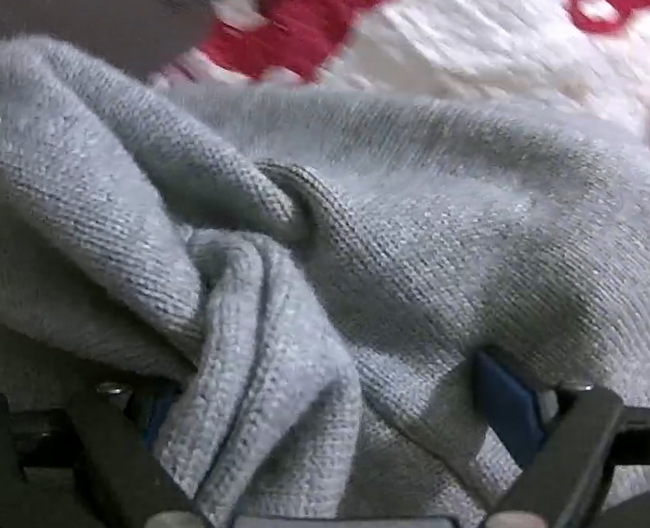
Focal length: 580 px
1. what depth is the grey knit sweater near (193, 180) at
It's about 12.8 cm away.
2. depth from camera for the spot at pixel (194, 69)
It's roughly 67.5 cm from the lens.
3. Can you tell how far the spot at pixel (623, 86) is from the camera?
61.4 cm.
